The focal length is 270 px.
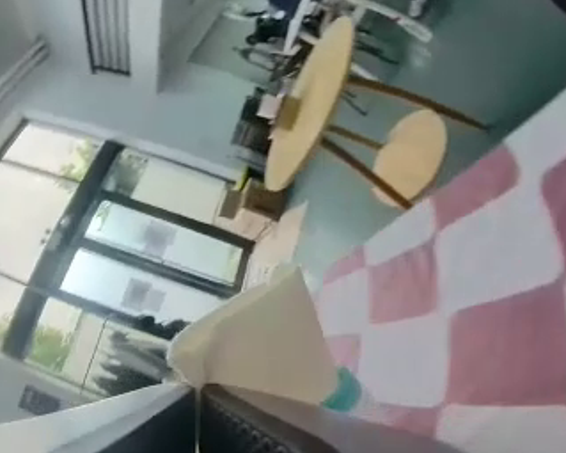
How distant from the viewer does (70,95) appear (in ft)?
11.12

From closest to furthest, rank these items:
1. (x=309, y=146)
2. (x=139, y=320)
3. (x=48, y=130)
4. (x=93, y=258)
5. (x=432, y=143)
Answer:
(x=309, y=146), (x=432, y=143), (x=139, y=320), (x=93, y=258), (x=48, y=130)

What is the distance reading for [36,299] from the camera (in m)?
2.26

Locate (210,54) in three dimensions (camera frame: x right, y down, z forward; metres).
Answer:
(-1.372, -3.811, 5.242)

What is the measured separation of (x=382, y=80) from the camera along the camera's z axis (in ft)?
6.31

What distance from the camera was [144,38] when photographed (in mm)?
3284

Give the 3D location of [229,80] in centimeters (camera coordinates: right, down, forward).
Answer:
(-92.8, -294.0, 502.1)

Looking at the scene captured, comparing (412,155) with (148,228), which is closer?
(412,155)

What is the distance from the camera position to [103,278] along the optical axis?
111.38 inches

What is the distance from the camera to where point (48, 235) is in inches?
104.07

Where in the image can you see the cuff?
[252,334]

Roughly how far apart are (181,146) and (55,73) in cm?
303.6

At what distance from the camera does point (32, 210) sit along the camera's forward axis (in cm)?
267.3

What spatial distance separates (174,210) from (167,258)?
0.75 metres

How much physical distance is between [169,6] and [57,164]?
3004 millimetres

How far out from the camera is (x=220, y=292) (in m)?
3.41

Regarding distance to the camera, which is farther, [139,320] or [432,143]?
[139,320]

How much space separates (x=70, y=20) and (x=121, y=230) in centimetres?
367.0
